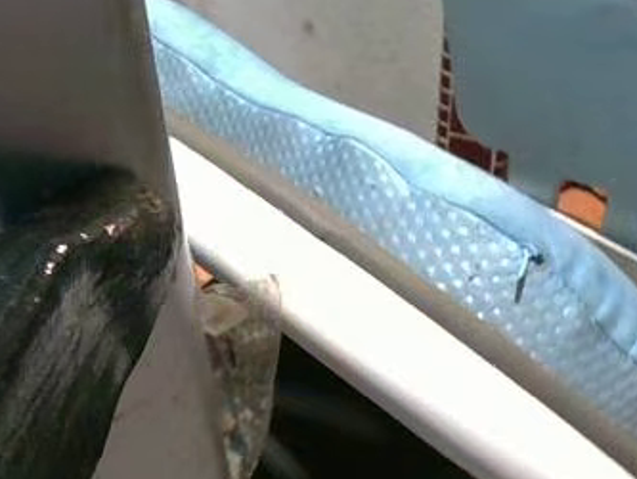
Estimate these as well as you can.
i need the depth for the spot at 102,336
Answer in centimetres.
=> 8.3cm
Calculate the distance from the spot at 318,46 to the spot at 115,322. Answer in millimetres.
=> 746mm
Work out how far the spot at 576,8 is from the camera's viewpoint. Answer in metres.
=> 0.504m
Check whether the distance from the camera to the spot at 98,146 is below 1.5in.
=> No
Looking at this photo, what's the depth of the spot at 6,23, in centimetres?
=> 8.0cm
